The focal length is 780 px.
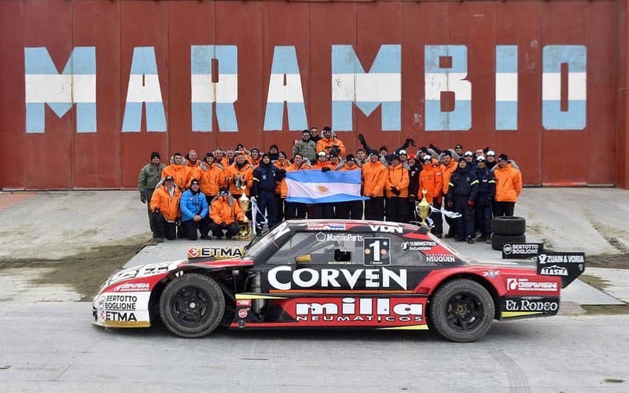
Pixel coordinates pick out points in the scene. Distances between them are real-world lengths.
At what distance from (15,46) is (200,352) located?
1770 cm

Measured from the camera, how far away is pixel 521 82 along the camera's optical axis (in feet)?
76.4

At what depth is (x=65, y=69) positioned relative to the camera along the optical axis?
75.2ft

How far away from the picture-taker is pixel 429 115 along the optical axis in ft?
76.1

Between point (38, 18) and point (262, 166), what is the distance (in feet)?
34.8

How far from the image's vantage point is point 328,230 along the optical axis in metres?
8.98

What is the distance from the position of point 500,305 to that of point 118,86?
16.7 meters

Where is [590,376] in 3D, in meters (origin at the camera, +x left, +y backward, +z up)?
(-2.63, -7.40, -1.72)

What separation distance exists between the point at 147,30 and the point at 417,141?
866 centimetres

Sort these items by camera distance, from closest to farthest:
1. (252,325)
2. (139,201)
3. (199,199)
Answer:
(252,325) → (199,199) → (139,201)

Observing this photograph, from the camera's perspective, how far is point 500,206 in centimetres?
1623

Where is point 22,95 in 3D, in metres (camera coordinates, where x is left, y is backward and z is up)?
(8.62, -22.94, 2.98)

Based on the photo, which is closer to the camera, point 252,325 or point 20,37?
point 252,325

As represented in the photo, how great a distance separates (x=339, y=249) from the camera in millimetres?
8891

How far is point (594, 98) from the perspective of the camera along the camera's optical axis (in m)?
23.4

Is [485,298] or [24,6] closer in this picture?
[485,298]

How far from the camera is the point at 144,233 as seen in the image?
57.4ft

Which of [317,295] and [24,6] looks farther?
[24,6]

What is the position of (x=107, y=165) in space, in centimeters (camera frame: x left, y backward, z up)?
(618, -2314, 93)

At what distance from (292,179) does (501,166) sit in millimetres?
4387

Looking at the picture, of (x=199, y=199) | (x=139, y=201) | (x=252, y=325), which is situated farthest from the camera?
(x=139, y=201)

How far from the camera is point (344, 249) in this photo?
8891 mm

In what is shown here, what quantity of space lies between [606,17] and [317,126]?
931 cm
